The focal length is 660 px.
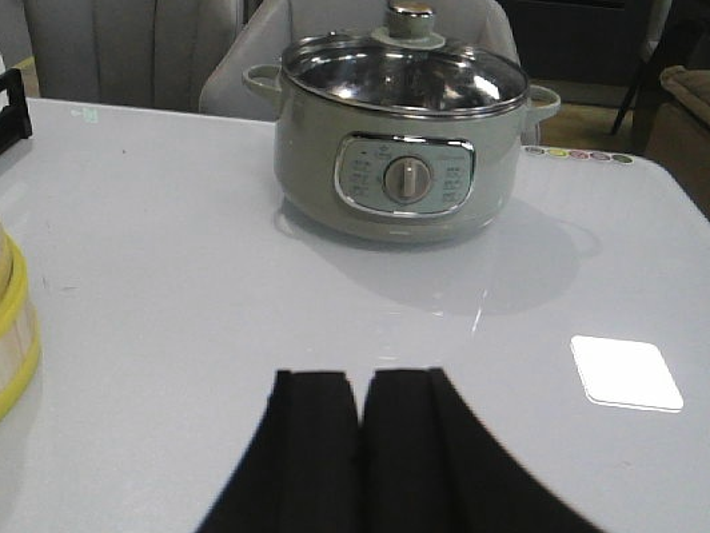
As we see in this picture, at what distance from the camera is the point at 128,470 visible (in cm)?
39.2

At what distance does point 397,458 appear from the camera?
0.09 meters

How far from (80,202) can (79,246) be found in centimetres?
8.2

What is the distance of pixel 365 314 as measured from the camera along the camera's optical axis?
20.96 inches

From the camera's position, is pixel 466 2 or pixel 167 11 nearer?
pixel 466 2

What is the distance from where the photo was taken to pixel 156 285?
0.54 m

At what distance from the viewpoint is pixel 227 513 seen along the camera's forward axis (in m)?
0.08

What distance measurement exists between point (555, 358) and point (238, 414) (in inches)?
9.54

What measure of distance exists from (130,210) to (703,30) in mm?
1807

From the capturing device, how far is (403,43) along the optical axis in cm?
59.4

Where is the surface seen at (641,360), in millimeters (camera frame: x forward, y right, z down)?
(516, 221, 72)

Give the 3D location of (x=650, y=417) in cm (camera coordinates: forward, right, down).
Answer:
(46.4, 20.5, 10.4)

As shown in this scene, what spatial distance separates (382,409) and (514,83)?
56.1 centimetres

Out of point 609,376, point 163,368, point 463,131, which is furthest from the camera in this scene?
point 463,131

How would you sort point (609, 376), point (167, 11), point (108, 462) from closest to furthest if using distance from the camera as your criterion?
point (108, 462) → point (609, 376) → point (167, 11)

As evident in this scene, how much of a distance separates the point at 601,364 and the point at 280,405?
1.489 feet

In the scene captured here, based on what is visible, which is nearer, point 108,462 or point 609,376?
point 108,462

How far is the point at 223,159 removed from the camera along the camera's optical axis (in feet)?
2.46

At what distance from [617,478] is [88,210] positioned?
50.6 cm

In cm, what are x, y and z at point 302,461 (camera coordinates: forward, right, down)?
(9.1, -0.7, 2.6)

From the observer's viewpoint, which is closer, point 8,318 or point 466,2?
point 8,318

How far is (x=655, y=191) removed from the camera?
0.78 metres

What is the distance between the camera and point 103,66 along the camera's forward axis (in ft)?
4.90
